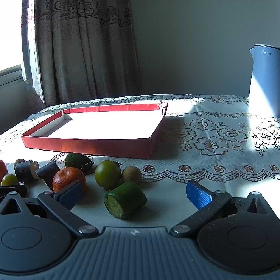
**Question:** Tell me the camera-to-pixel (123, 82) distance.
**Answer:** Roughly 123.5 cm.

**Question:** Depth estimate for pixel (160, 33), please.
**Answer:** Approximately 109.8 cm.

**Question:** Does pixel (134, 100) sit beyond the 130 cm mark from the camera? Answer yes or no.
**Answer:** no

